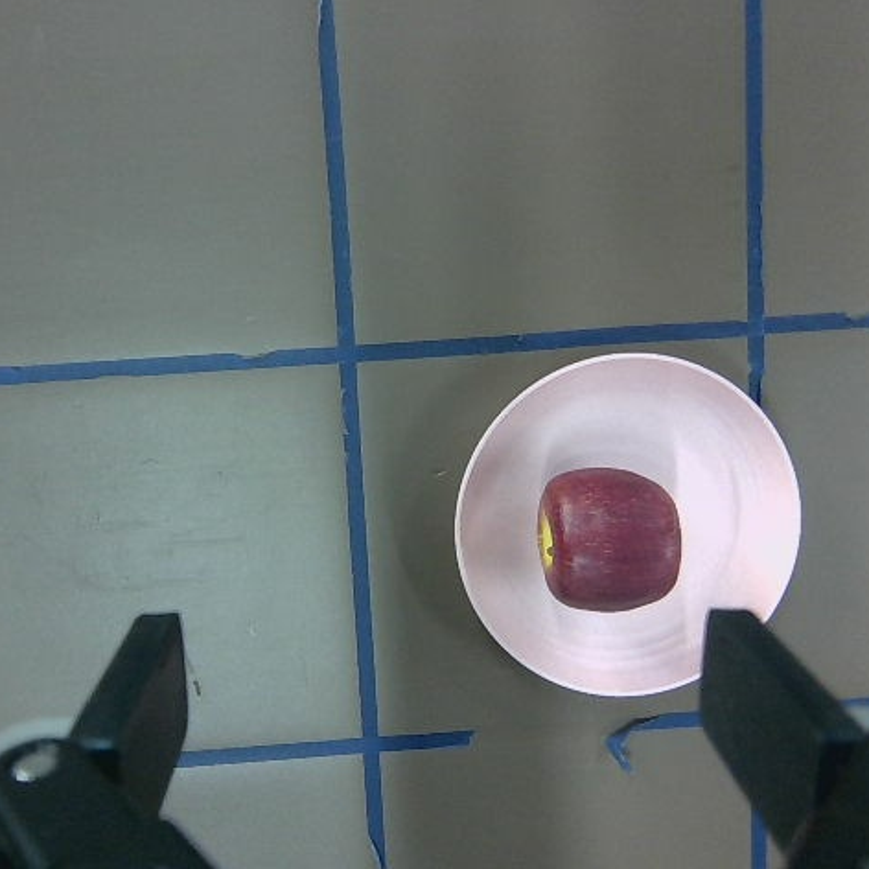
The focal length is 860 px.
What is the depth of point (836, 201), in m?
0.49
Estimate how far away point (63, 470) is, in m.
0.49
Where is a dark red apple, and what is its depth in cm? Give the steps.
Position in the image: (608, 527)
Edges: (609, 468), (609, 610)
Apparent size = 610 - 468 = 142 px
Physical size ≈ 7.3 cm
Depth = focal length · physical size / apparent size = 860 · 7.3 / 142 = 44.2 cm
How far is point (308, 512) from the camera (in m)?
0.50
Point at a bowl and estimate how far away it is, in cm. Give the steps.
Position in the image: (656, 417)
Edges: (490, 633), (761, 409)
Apparent size = √((761 - 490)² + (633 - 409)²) = 352 px
Physical size ≈ 19.6 cm
Depth = focal length · physical size / apparent size = 860 · 19.6 / 352 = 47.9 cm
